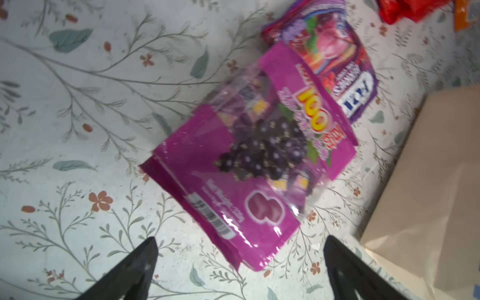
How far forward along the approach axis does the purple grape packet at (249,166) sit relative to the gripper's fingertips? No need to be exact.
Around 0.05 m
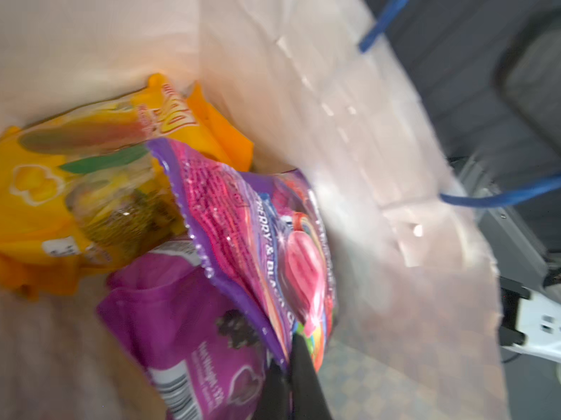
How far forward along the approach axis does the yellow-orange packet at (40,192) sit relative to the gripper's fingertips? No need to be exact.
Around 0.07 m
